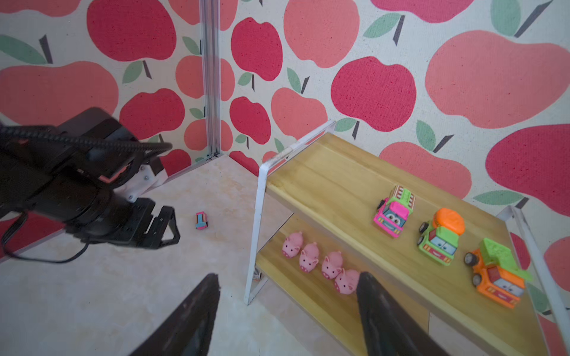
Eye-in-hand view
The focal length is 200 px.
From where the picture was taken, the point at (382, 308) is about 2.8 in away.
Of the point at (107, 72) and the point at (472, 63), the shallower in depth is the point at (472, 63).
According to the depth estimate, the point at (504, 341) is 6.4 in from the camera.
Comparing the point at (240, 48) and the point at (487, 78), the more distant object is the point at (240, 48).
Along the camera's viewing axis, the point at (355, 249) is 8.0 in out.
